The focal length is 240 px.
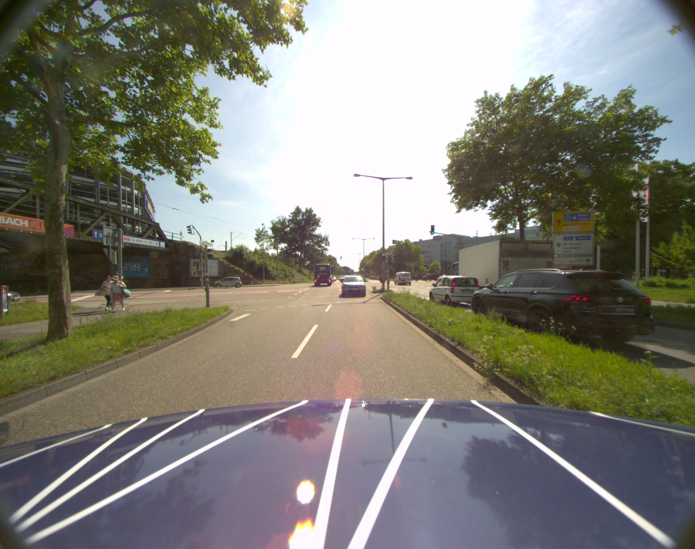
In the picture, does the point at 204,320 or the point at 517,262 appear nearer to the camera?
the point at 204,320

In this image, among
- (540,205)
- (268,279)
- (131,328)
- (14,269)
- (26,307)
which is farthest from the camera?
(268,279)

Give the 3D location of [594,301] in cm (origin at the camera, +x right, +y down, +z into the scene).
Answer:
(483, 47, 480)

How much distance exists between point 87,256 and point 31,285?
5.50 meters

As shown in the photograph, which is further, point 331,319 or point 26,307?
point 26,307

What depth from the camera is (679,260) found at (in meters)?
13.8

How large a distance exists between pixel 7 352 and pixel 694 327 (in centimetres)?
1788

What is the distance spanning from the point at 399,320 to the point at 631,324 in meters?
5.60

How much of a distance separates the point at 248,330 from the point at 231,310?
19.0 ft

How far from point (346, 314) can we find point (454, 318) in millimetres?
4624

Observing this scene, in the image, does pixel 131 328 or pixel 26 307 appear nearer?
pixel 131 328

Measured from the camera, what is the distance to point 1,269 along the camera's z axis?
25.6 metres

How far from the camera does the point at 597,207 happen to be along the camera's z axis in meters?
13.2

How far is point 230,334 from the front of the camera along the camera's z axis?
7.31m

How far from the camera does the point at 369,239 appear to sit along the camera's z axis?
5770 cm

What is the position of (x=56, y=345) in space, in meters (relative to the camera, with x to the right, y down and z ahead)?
(-6.02, 1.41, 5.02)

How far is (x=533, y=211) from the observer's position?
19.5m

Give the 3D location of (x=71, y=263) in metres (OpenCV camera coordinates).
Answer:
(-32.43, -1.59, 28.54)

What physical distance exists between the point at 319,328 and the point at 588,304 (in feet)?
21.4

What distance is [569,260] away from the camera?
1317 centimetres

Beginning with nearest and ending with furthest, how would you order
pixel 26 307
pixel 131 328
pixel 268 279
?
pixel 131 328 < pixel 26 307 < pixel 268 279

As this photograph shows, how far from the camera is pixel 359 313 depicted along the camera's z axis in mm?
10537

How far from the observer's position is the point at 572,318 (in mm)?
4910
